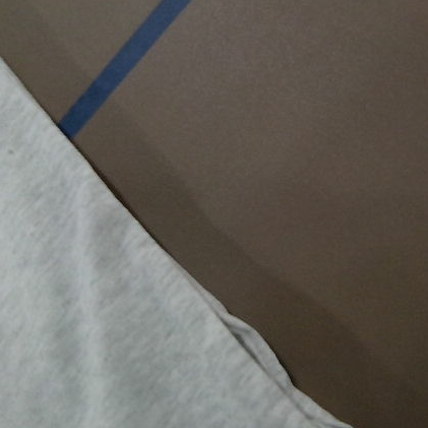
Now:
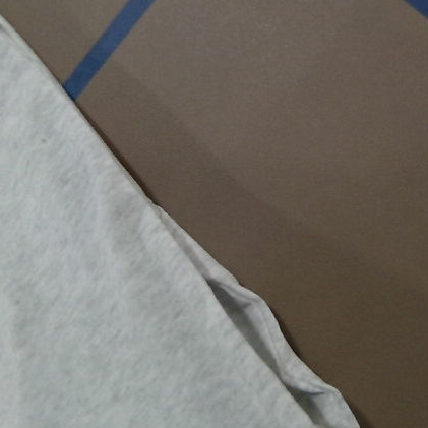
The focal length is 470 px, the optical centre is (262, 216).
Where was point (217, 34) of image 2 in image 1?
[254, 45]
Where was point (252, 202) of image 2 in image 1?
[293, 237]
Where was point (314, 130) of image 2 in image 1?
[367, 155]
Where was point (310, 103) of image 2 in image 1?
[363, 124]
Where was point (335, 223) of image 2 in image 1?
[394, 263]
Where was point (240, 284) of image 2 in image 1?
moved
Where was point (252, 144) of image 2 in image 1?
[294, 170]
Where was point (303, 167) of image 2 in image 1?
[354, 197]
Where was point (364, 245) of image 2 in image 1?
out of view
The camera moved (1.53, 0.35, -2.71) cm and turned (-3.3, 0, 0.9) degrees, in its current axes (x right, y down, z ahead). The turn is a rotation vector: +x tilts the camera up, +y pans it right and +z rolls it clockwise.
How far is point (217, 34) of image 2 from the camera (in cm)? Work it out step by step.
In image 1: (254, 45)
Lens distortion: small
Without the rotation = (254, 45) rotated by (3.3, 0, -0.9) degrees = (251, 14)
Disparity in x = 251 - 217 = 34 px
Pixels from centre = 251 - 262 = -11 px
Depth = (focal length * move right - pixels from centre * move ahead) / disparity = (470 * 1.53 - (-11) * (-2.71)) / 34 = (719.1 - 29.81) / 34 = 689.29 / 34 = 20.3 cm
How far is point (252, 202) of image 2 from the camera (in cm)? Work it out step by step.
In image 1: (293, 237)
Lens distortion: small
Without the rotation = (293, 237) rotated by (3.3, 0, -0.9) degrees = (293, 209)
Disparity in x = 293 - 252 = 41 px
Pixels from centre = 293 - 262 = 31 px
Depth = (focal length * move right - pixels from centre * move ahead) / disparity = (470 * 1.53 - 31 * (-2.71)) / 41 = (719.1 - (-84.01)) / 41 = 803.11 / 41 = 19.6 cm
